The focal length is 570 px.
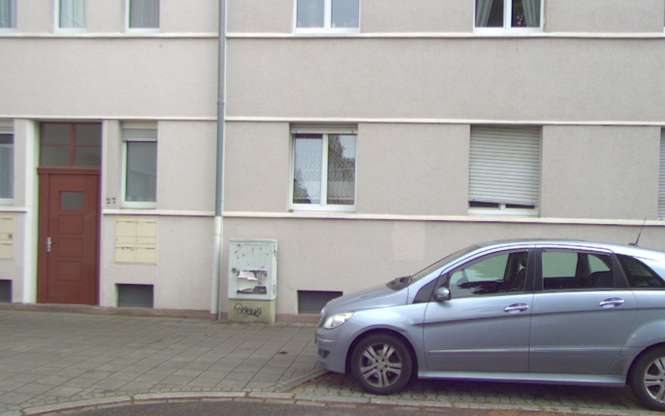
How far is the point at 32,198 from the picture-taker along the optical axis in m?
10.6

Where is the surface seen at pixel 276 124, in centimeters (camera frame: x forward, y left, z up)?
(998, 96, 138)

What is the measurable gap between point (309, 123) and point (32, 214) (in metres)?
5.30

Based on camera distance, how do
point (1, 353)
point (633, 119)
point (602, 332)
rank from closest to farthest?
point (602, 332) < point (1, 353) < point (633, 119)

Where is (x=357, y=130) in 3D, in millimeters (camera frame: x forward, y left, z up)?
(9959, -435, 1296)

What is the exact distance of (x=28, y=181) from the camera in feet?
34.6

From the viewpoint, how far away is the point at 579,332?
5351 millimetres

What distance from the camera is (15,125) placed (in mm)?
10559

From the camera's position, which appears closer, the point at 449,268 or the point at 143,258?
the point at 449,268

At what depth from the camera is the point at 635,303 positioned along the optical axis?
17.4 feet

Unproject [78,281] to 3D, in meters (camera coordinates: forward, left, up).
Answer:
(10.48, 4.62, -1.30)

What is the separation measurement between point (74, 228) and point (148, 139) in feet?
6.81

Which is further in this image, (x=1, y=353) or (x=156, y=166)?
(x=156, y=166)

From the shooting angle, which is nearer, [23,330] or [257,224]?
[23,330]

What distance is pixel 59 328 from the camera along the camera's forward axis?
8573 mm

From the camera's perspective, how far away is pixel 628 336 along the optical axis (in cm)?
530

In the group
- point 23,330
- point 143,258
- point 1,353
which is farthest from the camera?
point 143,258

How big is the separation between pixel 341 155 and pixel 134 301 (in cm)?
449

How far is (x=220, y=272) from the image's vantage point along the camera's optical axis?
9.93m

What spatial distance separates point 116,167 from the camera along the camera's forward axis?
10.3 meters

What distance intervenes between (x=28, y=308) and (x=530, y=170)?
9.13 metres

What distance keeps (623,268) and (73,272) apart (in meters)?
9.12

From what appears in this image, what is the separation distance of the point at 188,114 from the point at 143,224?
6.64 ft
